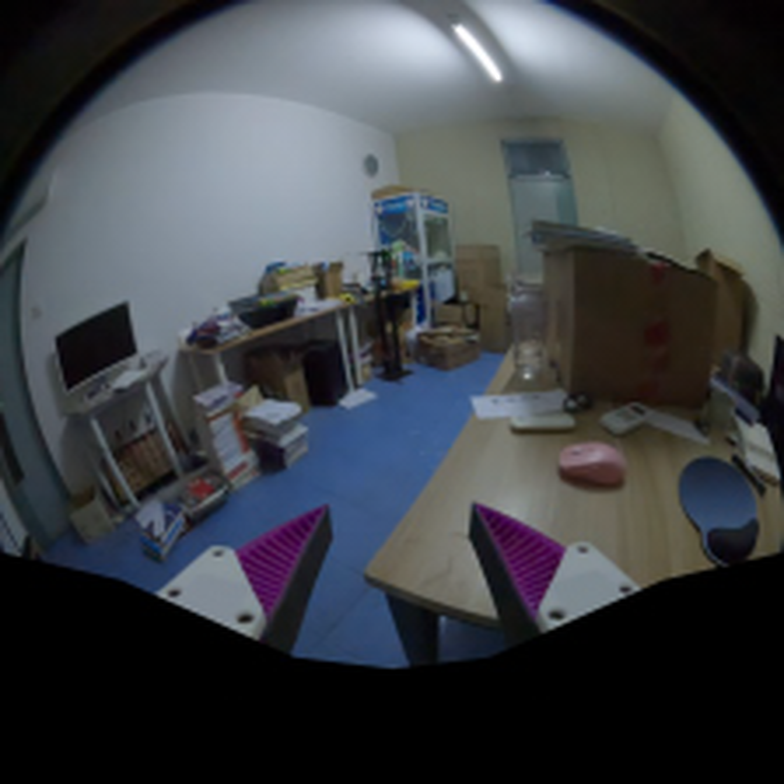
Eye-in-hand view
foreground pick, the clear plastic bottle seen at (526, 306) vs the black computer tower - the clear plastic bottle
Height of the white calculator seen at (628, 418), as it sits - 1.9 centimeters
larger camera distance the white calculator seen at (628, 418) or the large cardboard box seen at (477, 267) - the large cardboard box
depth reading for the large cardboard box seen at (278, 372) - 208.1 centimeters
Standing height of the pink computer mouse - 3.6 centimeters
